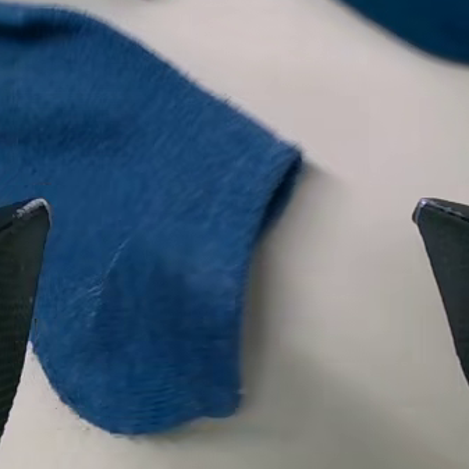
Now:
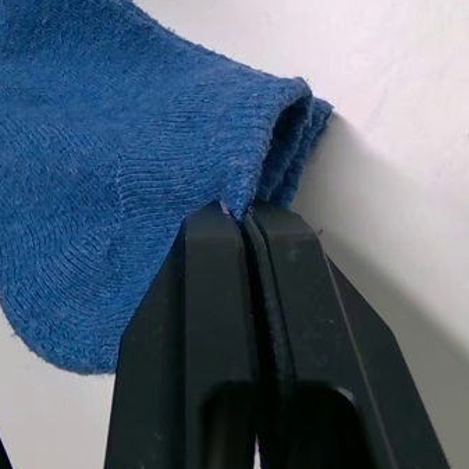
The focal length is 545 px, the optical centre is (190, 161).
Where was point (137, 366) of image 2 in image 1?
on the gripper
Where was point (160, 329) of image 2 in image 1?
on the gripper
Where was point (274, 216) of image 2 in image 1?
on the gripper
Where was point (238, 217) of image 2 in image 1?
on the gripper
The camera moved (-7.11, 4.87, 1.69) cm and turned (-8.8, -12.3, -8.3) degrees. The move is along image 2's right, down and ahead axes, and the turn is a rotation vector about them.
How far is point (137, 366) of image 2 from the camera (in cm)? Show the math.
Same point in image 1: it moves with the camera, so can't triangulate
Depth by eye ≈ 6.2 cm
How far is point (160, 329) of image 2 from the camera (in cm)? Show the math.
Same point in image 1: it moves with the camera, so can't triangulate
Depth by eye ≈ 6.5 cm
